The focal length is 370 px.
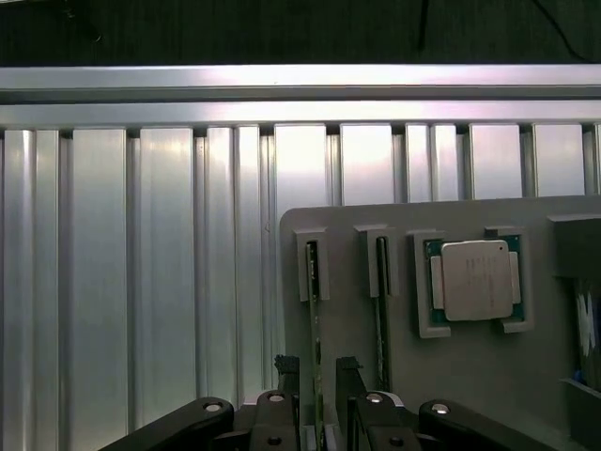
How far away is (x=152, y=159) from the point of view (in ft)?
0.716

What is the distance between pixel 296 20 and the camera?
42.90 inches

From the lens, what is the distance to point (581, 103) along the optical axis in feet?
0.746

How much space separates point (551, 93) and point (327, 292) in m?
0.190

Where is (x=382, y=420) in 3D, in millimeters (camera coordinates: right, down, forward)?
(21, 48, 92)

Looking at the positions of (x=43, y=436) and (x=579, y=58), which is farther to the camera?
(x=579, y=58)

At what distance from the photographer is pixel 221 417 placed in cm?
9.6

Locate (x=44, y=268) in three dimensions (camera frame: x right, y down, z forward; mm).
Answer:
(-149, 22, 213)

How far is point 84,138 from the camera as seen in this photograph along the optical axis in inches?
8.54

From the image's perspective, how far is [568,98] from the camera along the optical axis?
231 millimetres

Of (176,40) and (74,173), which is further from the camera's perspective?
(176,40)

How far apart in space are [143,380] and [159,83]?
17.5cm

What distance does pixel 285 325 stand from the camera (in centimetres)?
21.0

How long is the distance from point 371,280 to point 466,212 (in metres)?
0.075

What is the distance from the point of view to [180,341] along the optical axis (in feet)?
0.702

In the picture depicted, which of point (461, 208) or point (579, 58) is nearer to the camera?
point (461, 208)

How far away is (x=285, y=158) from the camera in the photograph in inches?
8.65

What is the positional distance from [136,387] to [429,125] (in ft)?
0.768

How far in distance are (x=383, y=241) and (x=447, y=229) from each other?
0.053 metres

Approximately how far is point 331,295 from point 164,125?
0.459ft

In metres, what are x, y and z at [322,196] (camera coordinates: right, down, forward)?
(0.013, -0.019, 0.219)
